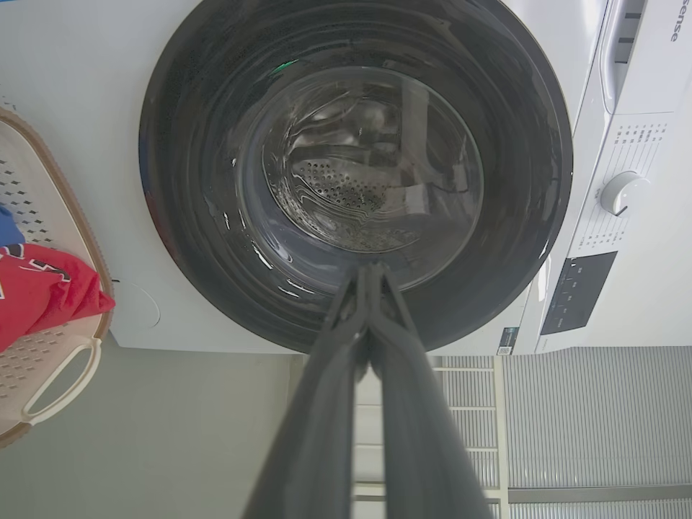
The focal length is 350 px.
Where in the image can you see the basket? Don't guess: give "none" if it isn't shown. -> 17,179
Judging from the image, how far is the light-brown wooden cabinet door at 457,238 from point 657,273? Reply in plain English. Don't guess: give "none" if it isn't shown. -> none
